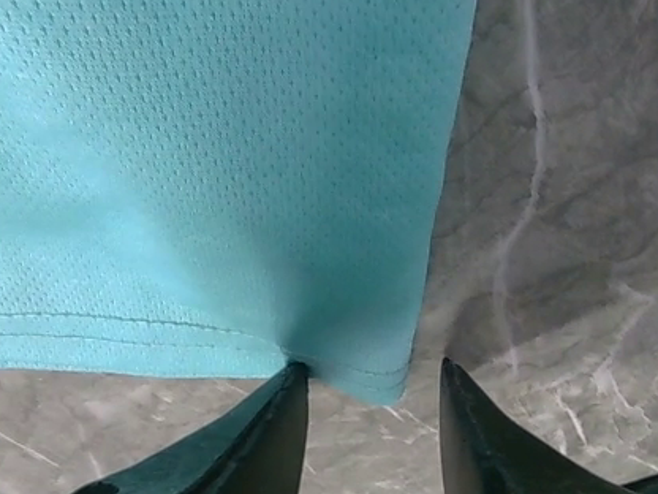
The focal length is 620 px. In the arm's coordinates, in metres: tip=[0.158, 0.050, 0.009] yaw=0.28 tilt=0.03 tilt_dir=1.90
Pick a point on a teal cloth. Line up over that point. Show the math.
Teal cloth: at (162, 138)
Going straight down, the gripper lands at: (371, 374)
Error right in the picture ~ -0.031 m
Error up in the picture ~ 0.068 m
Picture right, in the arm's axes = (cos(yaw), sin(yaw)) = (cos(0.28), sin(0.28)) = (0.961, 0.276)
Picture up, in the arm's axes = (-sin(yaw), cos(yaw)) = (-0.276, 0.961)
Move = error right * picture right + error up * picture up = -0.031 * (0.961, 0.276) + 0.068 * (-0.276, 0.961) = (-0.049, 0.057) m
New position = tip + move = (0.158, 0.050) + (-0.049, 0.057) = (0.109, 0.107) m
Distance to move = sqrt((-0.049)**2 + 0.057**2) = 0.075 m
Lined up before moving (within 0.02 m)? 0.075 >= 0.02, so no
